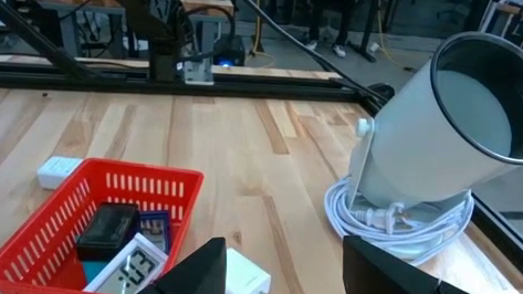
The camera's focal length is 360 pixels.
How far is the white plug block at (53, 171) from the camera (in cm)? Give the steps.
Actual size ≈ 4.0 cm
Endpoints: (40, 185), (67, 158)
Apparent size = √((67 - 40)² + (185 - 158)²) = 38 px
Distance = focal length × actual size / apparent size = 360 × 4.0 / 38 = 37.9 cm
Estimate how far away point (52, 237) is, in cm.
28.5
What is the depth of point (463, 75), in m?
0.305
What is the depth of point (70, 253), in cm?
30.6
